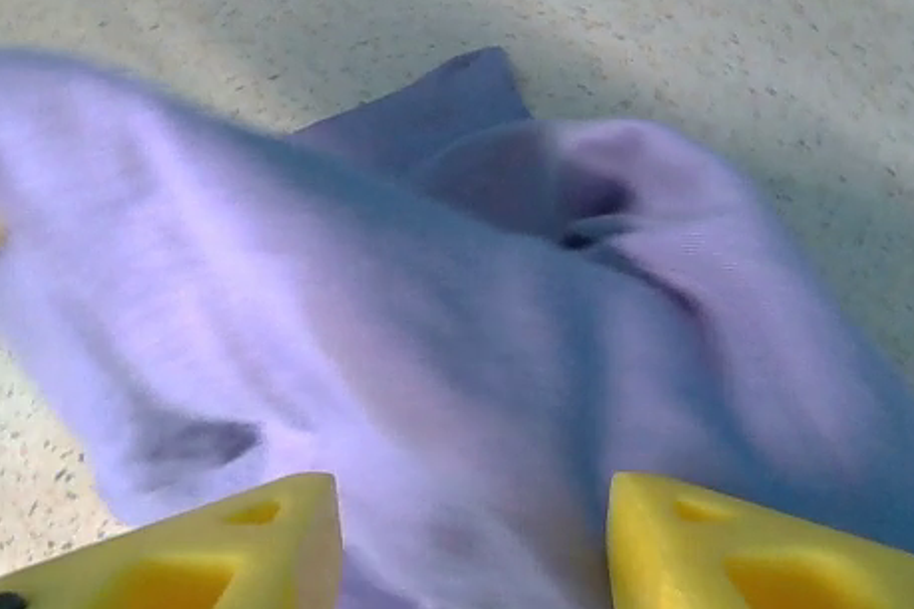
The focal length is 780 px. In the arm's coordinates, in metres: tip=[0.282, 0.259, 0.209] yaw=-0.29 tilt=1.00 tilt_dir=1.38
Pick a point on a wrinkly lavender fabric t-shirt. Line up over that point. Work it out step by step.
Wrinkly lavender fabric t-shirt: at (464, 305)
Where the gripper would land: (472, 512)
Gap right in the image: about 0.000 m
Gap up in the image: about 0.026 m
Image right, in the arm's axes = (cos(yaw), sin(yaw)) = (cos(-0.29), sin(-0.29)) = (0.958, -0.286)
Image up, in the arm's axes = (-sin(yaw), cos(yaw)) = (0.286, 0.958)
Move = gap right * image right + gap up * image up = 0.000 * (0.958, -0.286) + 0.026 * (0.286, 0.958) = (0.007, 0.025) m
Target = tip + move = (0.282, 0.259) + (0.007, 0.025) = (0.289, 0.284) m
Length of the move = sqrt(0.007^2 + 0.025^2) = 0.026 m
Lined up before moving (within 0.02 m)? 0.026 >= 0.02, so no
